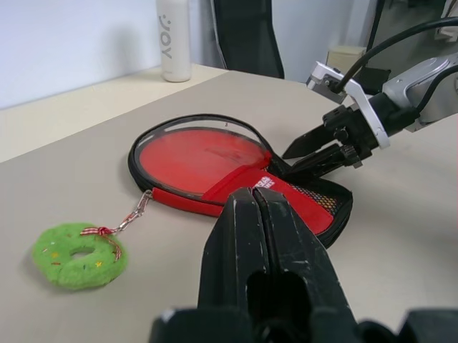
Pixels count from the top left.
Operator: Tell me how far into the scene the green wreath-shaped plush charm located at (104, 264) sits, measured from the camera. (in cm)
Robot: 22.6 centimetres
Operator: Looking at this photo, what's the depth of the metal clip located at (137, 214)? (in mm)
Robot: 286 millimetres
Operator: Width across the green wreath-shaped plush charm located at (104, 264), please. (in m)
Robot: 0.074 metres
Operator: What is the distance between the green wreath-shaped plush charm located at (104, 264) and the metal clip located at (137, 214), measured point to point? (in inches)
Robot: 2.7 inches
